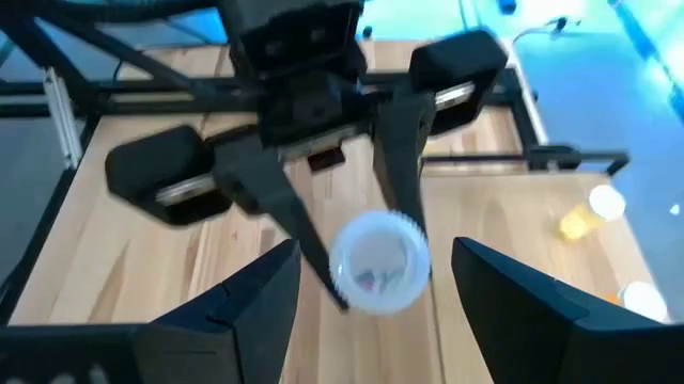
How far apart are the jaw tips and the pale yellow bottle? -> 26 cm
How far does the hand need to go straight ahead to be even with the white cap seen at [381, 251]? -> 1 cm
